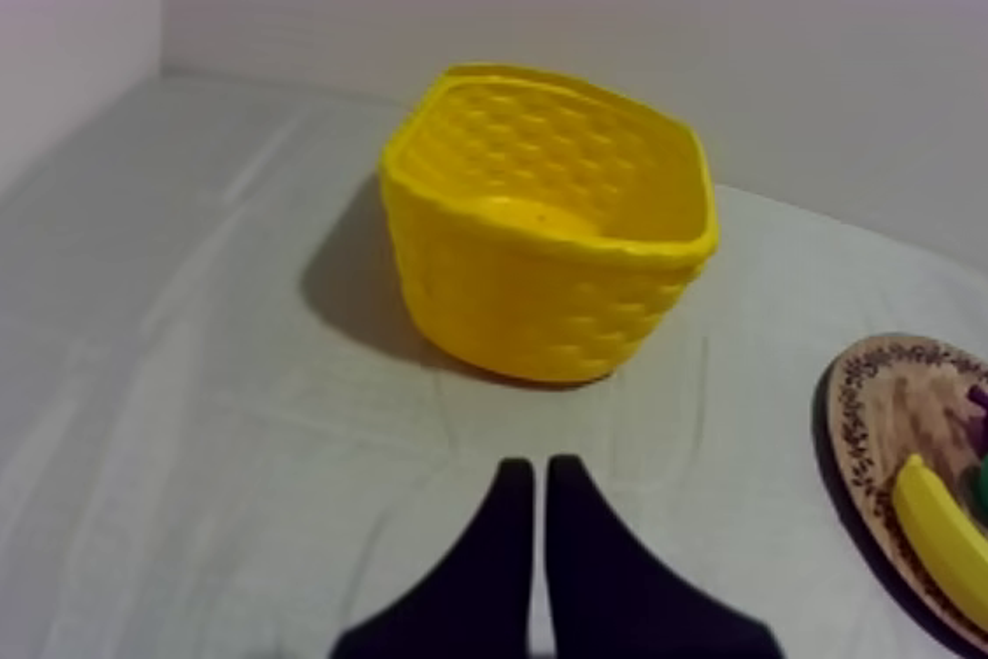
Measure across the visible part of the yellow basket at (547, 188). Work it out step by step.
Actual size ≈ 17.2 cm
Edge pixels: (380, 166), (686, 283)
Size in pixels = √((686 − 380)² + (283 − 166)²) = 328 px
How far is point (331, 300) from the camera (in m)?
0.425
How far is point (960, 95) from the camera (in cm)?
61.8
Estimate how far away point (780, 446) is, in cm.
41.7
